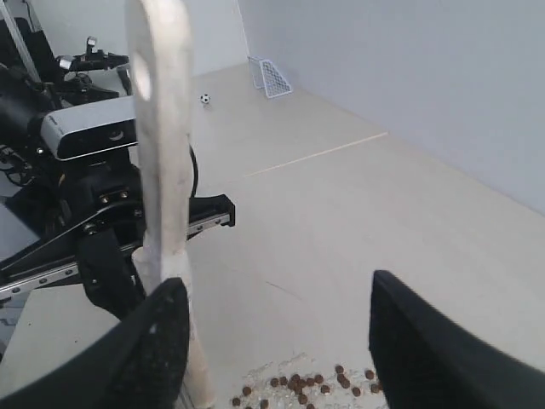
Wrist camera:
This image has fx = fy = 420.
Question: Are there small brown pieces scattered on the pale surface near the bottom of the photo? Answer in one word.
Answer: Yes

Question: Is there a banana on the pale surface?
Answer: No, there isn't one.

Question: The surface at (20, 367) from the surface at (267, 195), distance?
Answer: 42.0 cm.

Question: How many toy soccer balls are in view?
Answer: There is one toy soccer ball.

